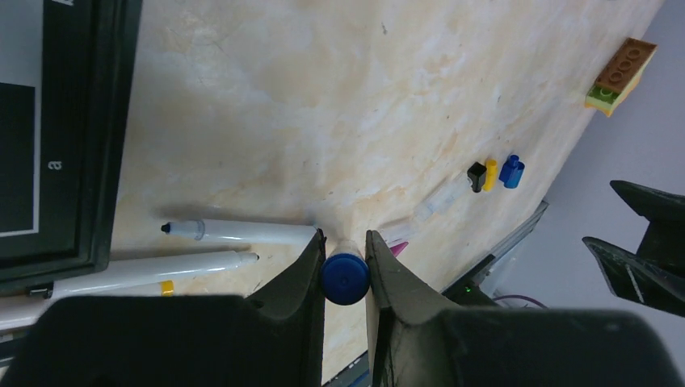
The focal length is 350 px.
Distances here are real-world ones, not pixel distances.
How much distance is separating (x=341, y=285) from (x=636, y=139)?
66.9 centimetres

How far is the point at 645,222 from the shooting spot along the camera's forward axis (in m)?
0.60

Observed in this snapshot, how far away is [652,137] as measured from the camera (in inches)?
21.58

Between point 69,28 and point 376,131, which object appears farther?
point 376,131

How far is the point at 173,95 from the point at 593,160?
713 mm

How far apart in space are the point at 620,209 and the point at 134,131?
757 mm

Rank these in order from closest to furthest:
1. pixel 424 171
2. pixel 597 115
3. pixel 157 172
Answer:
pixel 157 172
pixel 424 171
pixel 597 115

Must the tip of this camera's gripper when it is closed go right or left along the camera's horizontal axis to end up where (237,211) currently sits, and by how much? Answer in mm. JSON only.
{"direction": "left", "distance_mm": 48}

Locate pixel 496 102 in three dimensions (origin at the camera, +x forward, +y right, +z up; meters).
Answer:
(0.270, 0.115, 0.071)

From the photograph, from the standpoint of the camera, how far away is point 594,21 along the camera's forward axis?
0.32 metres

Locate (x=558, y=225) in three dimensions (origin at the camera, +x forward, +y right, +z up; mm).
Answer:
(712, 432, -65)

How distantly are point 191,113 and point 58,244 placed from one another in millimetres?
52

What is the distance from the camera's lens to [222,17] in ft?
0.34

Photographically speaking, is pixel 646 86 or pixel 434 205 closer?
pixel 434 205

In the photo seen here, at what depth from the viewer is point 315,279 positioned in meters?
0.10

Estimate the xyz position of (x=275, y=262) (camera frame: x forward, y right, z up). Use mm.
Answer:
(191, -40, -38)

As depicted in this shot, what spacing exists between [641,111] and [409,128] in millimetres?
554

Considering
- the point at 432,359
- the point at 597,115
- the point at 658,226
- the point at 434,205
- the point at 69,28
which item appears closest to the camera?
the point at 432,359

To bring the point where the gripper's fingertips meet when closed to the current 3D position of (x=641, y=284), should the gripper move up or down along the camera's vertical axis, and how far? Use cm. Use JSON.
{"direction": "down", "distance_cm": 6.1}

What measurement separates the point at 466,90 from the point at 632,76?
0.34 metres

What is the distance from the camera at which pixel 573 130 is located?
1.675 feet

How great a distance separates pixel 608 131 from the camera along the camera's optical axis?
58.7cm

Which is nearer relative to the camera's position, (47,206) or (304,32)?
(47,206)

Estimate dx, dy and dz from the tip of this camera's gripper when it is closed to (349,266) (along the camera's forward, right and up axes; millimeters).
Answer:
(-44, 0, -3)

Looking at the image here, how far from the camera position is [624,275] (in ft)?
1.02

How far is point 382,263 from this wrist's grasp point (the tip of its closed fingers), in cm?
4.6

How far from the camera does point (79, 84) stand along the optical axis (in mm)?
73
